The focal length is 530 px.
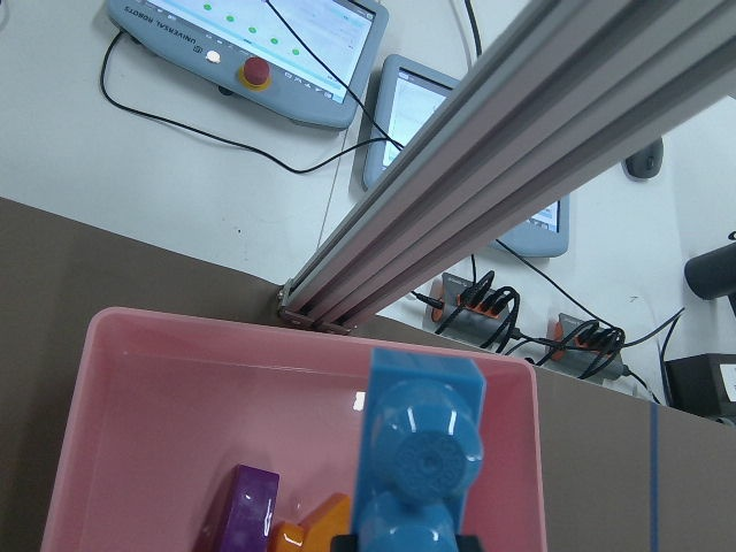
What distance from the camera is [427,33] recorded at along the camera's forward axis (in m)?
0.780

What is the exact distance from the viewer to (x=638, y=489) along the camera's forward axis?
55.8 centimetres

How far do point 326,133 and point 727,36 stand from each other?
1.837ft

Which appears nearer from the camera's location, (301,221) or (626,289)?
(301,221)

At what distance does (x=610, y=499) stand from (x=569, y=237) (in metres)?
0.376

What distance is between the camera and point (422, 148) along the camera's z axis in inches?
9.64

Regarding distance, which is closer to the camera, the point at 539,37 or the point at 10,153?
the point at 539,37

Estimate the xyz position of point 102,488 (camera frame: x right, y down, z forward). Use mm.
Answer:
(-190, 150, 382)

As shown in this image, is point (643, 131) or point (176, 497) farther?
point (176, 497)

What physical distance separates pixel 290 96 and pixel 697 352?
69.4 centimetres

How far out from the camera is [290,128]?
65.8 cm

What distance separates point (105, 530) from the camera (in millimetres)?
374

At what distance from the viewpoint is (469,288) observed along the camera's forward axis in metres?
0.630

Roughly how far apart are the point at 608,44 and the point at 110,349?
0.356m

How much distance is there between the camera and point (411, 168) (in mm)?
243

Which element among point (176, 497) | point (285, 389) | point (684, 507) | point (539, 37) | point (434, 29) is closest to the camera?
point (539, 37)

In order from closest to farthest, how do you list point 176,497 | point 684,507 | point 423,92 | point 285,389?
point 176,497 → point 285,389 → point 684,507 → point 423,92

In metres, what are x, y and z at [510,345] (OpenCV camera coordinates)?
(0.177, 0.083, 0.671)

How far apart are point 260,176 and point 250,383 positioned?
277 mm

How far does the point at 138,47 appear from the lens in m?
0.614

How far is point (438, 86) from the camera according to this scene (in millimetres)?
732

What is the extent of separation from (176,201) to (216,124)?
11.1 centimetres

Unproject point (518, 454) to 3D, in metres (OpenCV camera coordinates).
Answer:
(0.118, 0.139, 0.424)
